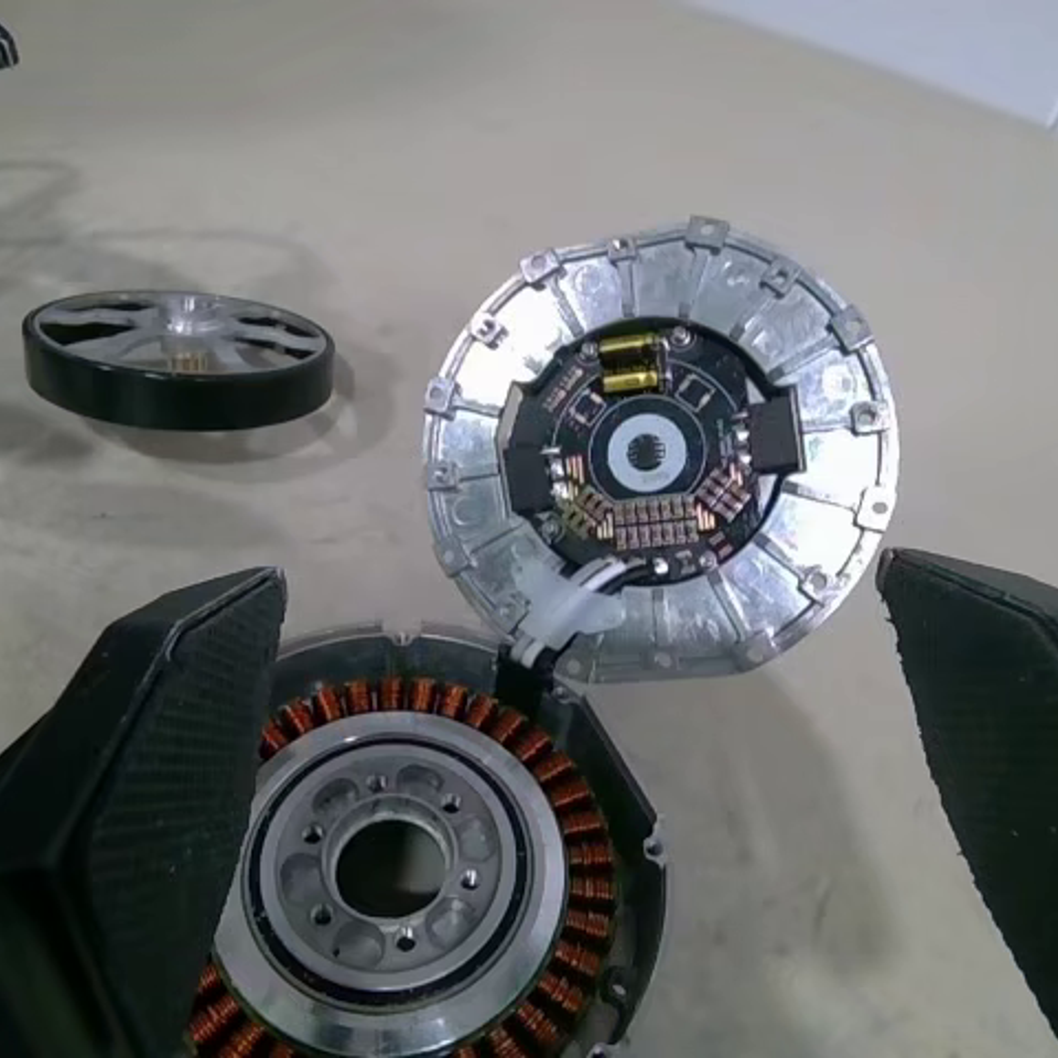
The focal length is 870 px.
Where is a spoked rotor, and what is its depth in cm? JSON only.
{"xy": [181, 353], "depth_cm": 24.4}
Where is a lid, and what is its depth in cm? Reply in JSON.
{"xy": [660, 474], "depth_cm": 14.0}
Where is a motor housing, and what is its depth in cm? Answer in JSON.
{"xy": [430, 884], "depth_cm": 14.5}
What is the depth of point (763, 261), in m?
0.135
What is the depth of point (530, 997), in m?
0.134
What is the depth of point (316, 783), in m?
0.147
